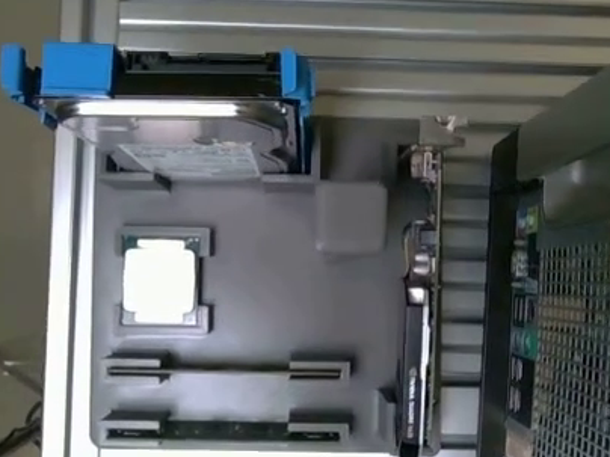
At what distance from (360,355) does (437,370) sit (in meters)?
0.051

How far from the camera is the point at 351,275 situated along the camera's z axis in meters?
0.368

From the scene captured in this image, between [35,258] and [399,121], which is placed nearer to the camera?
[399,121]

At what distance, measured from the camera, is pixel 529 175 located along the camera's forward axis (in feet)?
1.027

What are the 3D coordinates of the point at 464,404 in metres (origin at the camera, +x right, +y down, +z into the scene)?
(0.101, 0.112, 0.369)

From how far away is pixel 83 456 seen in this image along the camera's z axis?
14.45 inches

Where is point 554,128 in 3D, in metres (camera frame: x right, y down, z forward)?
(0.116, -0.046, 0.278)

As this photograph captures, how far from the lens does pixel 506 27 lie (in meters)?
0.390

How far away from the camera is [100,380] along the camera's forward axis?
362 mm

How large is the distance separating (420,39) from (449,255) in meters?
0.140

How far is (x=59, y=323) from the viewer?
37.4 centimetres

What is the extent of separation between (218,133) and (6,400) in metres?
1.175

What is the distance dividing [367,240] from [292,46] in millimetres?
201

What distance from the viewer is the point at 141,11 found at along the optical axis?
392 mm

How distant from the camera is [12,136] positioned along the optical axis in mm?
1259

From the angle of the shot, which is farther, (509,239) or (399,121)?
(399,121)

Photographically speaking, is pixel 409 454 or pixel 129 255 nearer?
pixel 409 454
